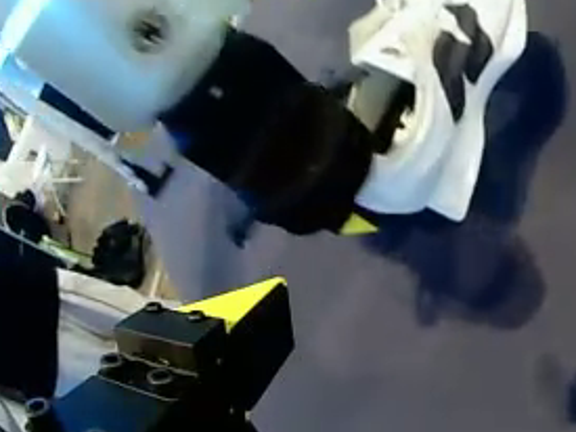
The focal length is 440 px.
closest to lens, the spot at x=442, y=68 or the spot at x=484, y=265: spot at x=442, y=68
